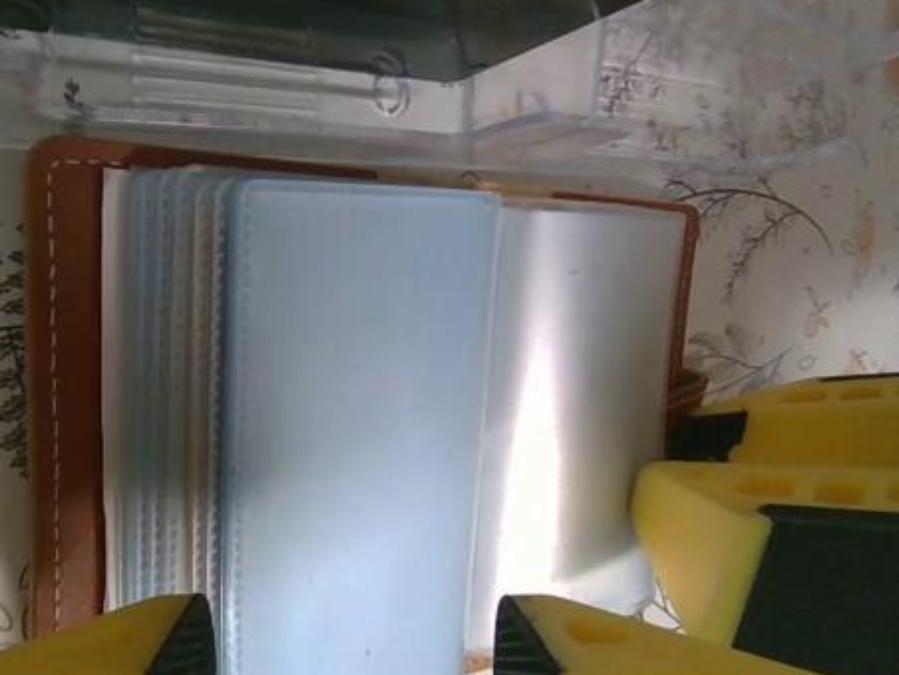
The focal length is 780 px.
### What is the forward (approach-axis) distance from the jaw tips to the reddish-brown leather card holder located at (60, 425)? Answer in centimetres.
2.2 centimetres

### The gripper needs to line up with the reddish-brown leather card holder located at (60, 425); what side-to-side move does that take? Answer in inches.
1.6 inches left

